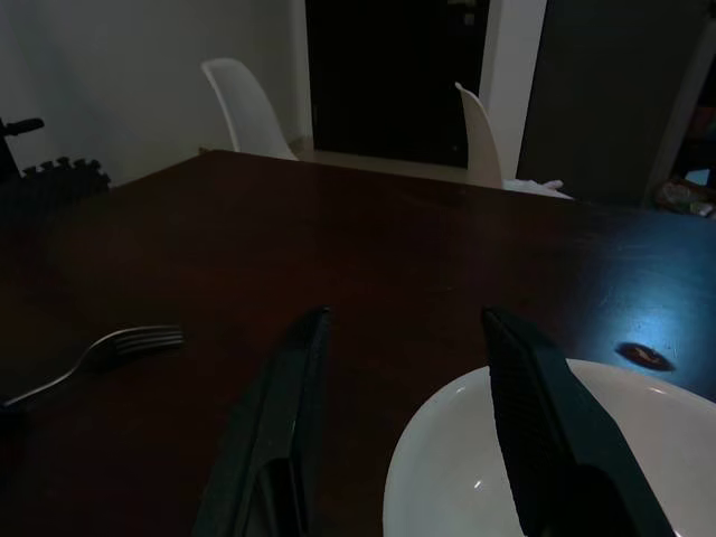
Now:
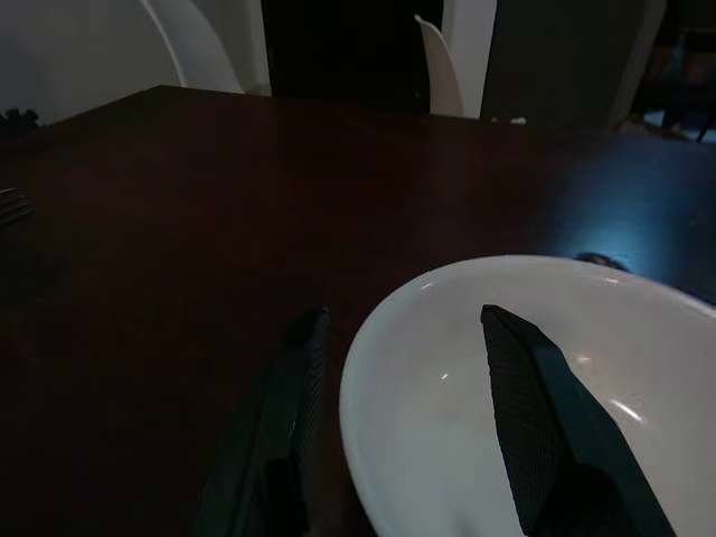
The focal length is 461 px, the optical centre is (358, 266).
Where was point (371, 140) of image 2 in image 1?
[411, 211]
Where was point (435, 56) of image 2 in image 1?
[473, 120]
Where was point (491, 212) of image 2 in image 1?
[529, 292]
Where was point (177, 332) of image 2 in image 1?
[224, 410]
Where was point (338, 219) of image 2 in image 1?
[378, 296]
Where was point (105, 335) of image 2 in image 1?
[159, 408]
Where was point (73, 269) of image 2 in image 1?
[131, 337]
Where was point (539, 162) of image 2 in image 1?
[578, 240]
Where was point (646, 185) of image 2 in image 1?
[689, 267]
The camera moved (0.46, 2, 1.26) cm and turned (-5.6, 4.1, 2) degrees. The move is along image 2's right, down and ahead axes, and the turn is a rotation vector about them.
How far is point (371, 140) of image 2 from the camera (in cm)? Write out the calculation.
Same point in image 1: (411, 211)
Lens distortion: small
Without the rotation = (411, 211) rotated by (5.6, -4.1, -2) degrees = (376, 164)
Disparity in y = 164 - 140 = 24 px
Pixels from centre = 164 - 266 = -102 px
Depth = (focal length · move down - pixels from centre · move ahead) / disparity = (461 · 2 - (-102) · 1.26) / 24 = (922 - (-128.52)) / 24 = 1050.52 / 24 = 43.8 cm
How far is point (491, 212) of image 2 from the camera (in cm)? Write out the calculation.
Same point in image 1: (529, 292)
Lens distortion: small
Without the rotation = (529, 292) rotated by (5.6, -4.1, -2) degrees = (492, 242)
Disparity in y = 242 - 212 = 30 px
Pixels from centre = 242 - 266 = -24 px
Depth = (focal length · move down - pixels from centre · move ahead) / disparity = (461 · 2 - (-24) · 1.26) / 30 = (922 - (-30.24)) / 30 = 952.24 / 30 = 31.7 cm
